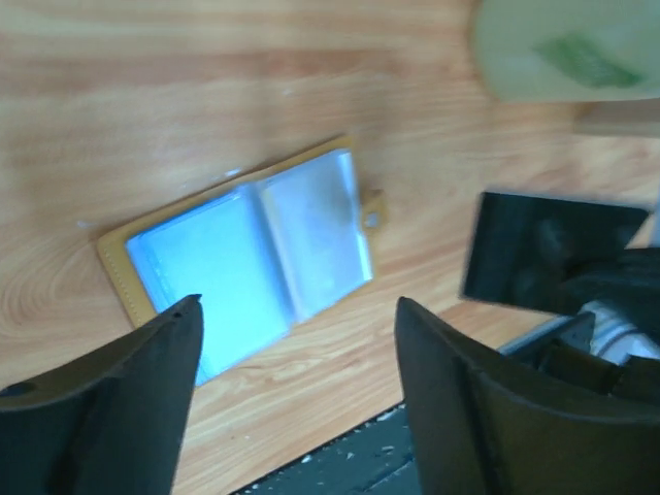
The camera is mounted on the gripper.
The z-distance from the camera to the spot at 114,87 is 196 millimeters.
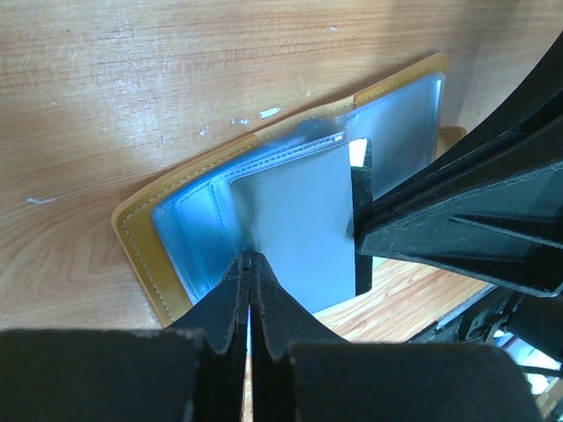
The z-distance from the camera to the spot at 501,208 is 150 millimeters.
